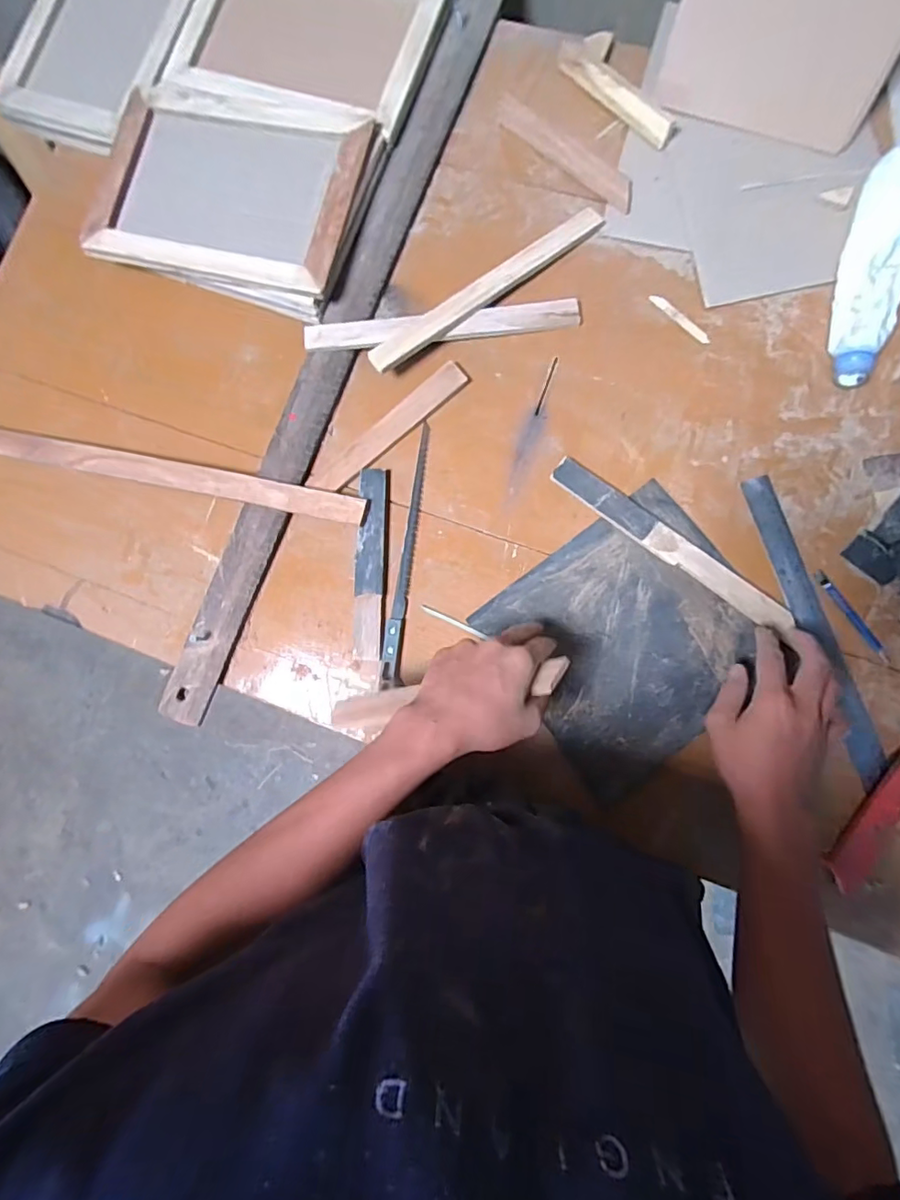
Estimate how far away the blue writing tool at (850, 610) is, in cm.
52.2
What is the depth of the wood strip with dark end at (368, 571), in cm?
57.8
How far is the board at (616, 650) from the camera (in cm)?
54.2
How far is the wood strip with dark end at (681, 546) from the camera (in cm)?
54.3
